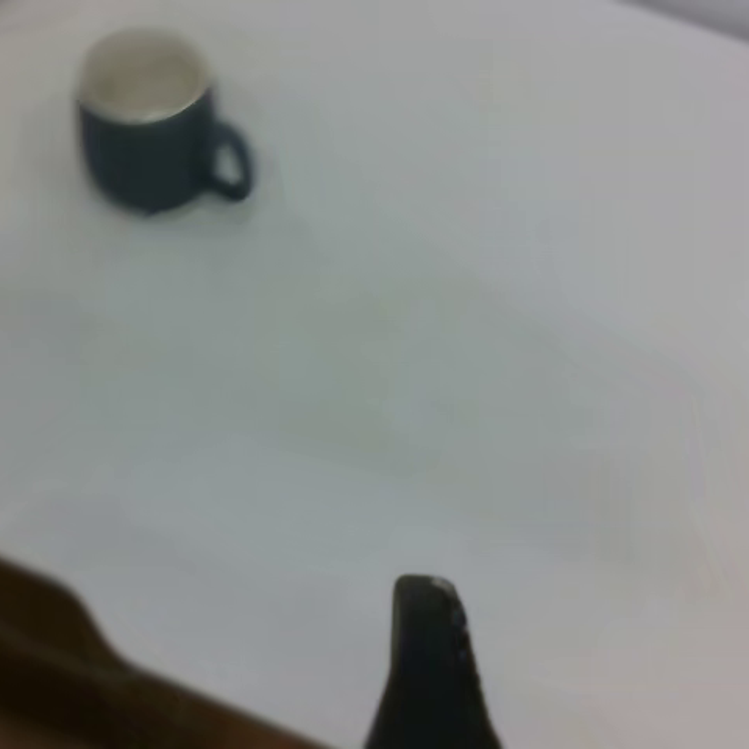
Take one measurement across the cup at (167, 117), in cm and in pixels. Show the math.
Physical span: about 8.6 cm
Edge pixels: (80, 130), (215, 110)
Apparent span = sqrt((215 - 80)^2 + (130 - 110)^2) = 136 px
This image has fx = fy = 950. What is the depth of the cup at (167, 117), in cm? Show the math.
Distance from the camera = focal length * physical span / apparent span = 950 * 8.6 / 136 = 60.1 cm
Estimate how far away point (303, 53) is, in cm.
70.9
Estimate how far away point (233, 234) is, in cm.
63.8
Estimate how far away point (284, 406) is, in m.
0.582
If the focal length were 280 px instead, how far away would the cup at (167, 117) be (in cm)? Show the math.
Distance from the camera = focal length * physical span / apparent span = 280 * 8.6 / 136 = 17.7 cm
